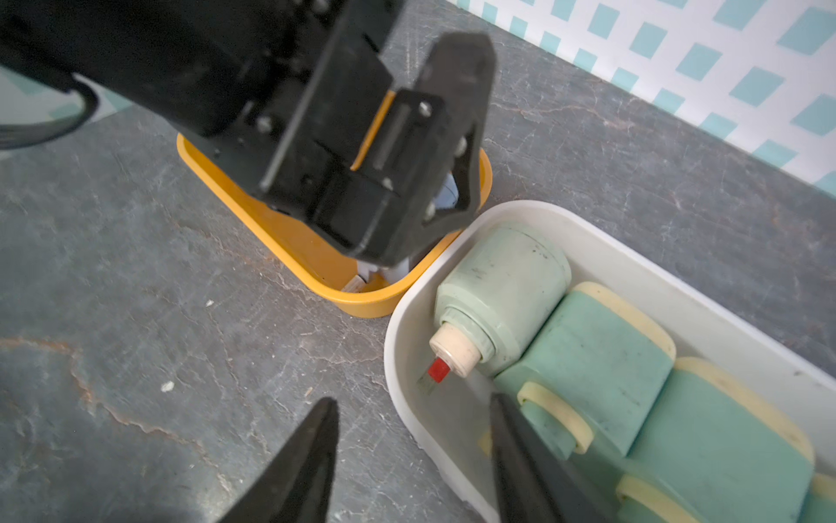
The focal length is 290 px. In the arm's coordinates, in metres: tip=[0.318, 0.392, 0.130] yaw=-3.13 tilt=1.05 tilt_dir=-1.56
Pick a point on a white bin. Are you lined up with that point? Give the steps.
White bin: pixel (715, 336)
Where the gripper would land if lowered vertically: (412, 432)
Offset right in the image ≈ 0.179 m
Offset up in the image ≈ 0.049 m
Image right, in the arm's axes = (cos(yaw), sin(yaw)) = (cos(-3.13), sin(-3.13)) = (-1.000, -0.012)
Image up, in the arm's axes = (-sin(yaw), cos(yaw)) = (0.012, -1.000)
Move = offset right × image right + offset up × image up = 0.179 × (-1.000, -0.012) + 0.049 × (0.012, -1.000) = (-0.178, -0.051) m
Goal = tip + move = (0.318, 0.392) + (-0.178, -0.051) = (0.140, 0.341) m
Distance to move = √((-0.178)² + (-0.051)²) = 0.185 m
Lined up (within 0.02 m)? 0.185 ≥ 0.02, so no
